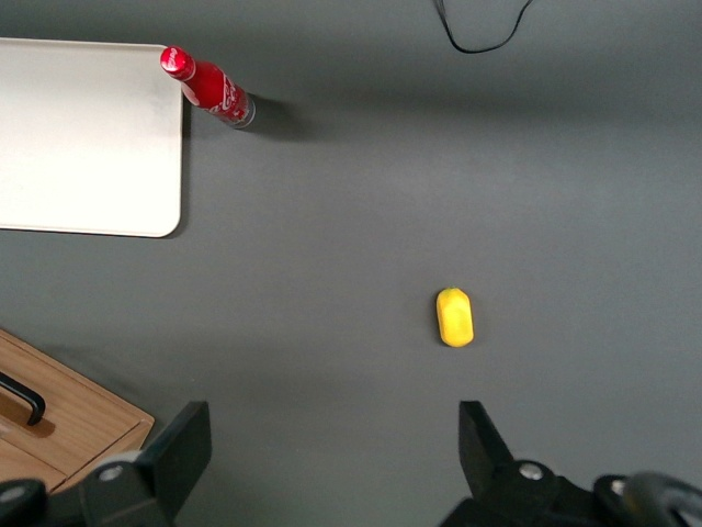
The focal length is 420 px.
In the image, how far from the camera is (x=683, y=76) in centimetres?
56.6

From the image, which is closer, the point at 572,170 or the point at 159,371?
the point at 572,170

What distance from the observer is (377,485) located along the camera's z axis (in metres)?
0.63

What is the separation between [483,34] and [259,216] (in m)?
0.40

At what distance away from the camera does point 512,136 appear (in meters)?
0.58

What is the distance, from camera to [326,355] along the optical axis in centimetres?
61.6

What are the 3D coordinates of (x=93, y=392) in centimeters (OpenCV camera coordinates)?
(-37.8, 18.5, 60.2)

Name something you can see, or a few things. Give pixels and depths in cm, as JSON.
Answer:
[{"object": "tray", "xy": [77, 133], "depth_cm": 60.5}, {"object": "coke bottle", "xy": [208, 89], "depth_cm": 46.5}, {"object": "yellow lemon", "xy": [453, 317], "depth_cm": 55.9}]

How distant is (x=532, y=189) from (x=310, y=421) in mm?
460

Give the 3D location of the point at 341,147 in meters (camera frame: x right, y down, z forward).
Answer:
(-0.020, -0.163, 0.591)

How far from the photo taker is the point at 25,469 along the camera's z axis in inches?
18.17

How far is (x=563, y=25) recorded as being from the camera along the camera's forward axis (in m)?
0.57

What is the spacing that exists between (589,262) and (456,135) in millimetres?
258

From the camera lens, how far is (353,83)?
58.3cm

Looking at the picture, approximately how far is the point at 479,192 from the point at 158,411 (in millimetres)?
571

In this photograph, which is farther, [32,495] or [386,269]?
[386,269]

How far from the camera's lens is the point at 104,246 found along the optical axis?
61.6 centimetres
